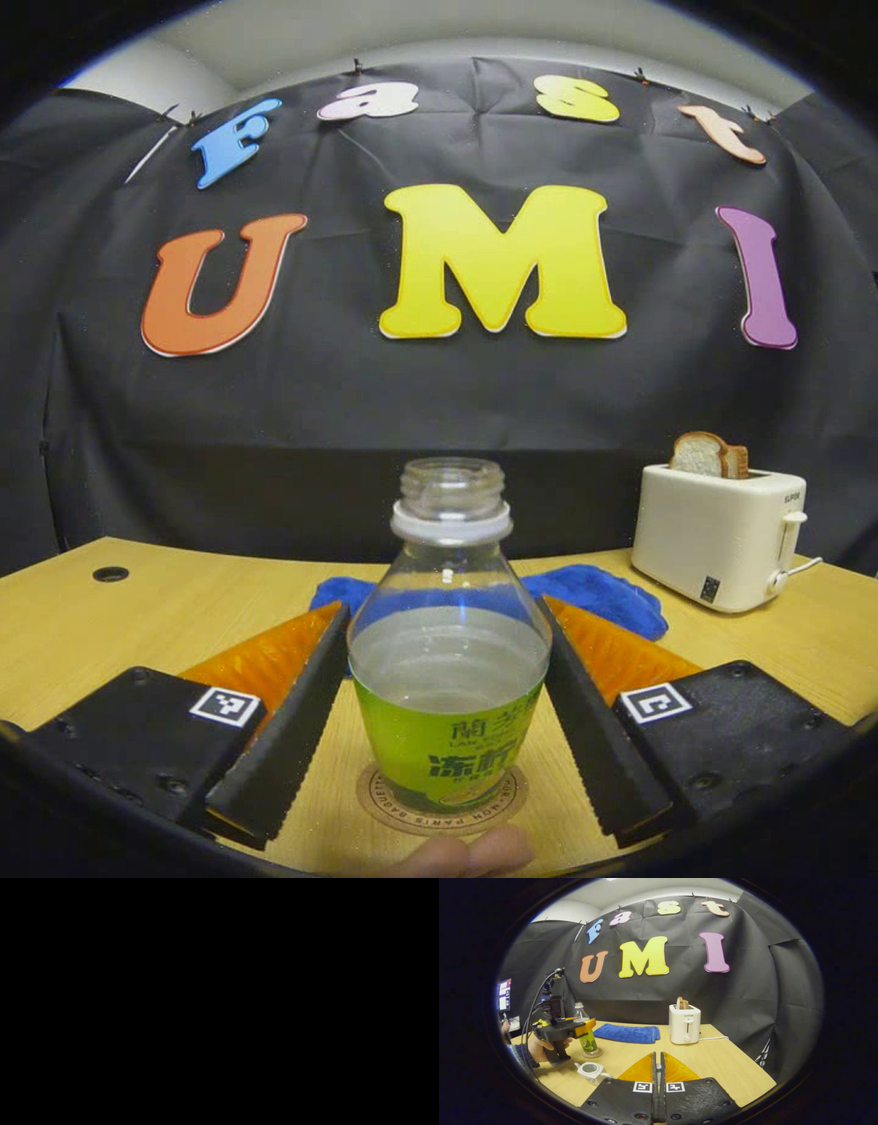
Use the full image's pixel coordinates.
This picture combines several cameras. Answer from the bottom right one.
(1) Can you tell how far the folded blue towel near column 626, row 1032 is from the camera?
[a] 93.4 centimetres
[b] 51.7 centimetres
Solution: b
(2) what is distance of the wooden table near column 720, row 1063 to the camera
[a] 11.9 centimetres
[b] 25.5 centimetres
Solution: b
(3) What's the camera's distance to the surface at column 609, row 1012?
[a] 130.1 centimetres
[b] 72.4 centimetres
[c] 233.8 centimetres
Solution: b
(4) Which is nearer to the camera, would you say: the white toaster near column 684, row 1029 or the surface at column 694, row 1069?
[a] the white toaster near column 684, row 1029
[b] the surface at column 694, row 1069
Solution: b
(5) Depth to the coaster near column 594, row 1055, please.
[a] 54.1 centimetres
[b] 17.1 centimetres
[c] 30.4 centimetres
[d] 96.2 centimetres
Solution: c
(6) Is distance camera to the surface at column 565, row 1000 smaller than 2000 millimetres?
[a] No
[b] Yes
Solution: b
